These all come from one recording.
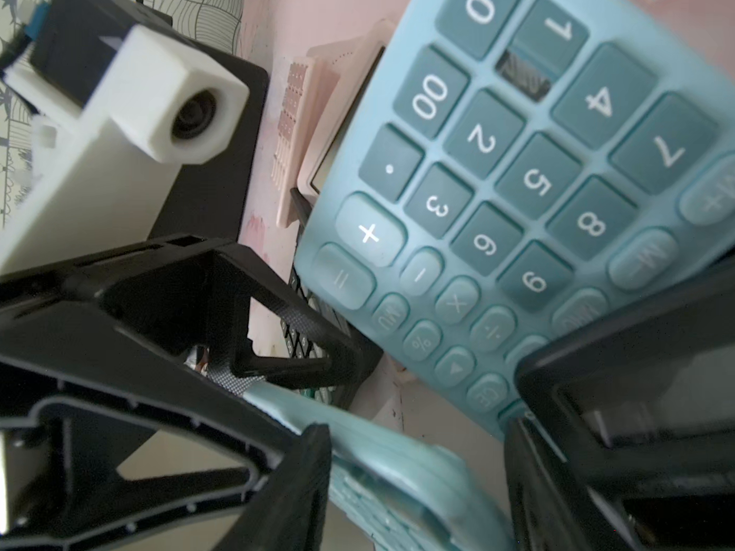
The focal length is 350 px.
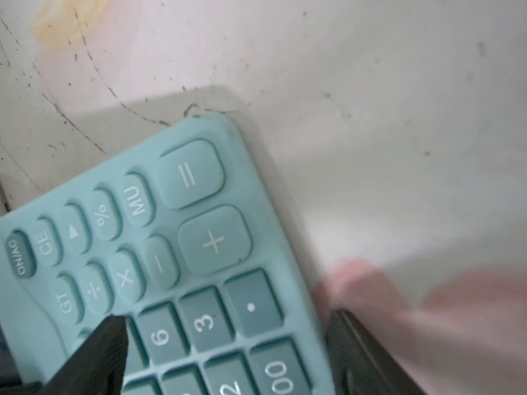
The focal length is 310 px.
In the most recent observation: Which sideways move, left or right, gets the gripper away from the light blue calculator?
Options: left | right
right
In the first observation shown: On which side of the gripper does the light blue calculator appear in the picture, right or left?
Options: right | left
right
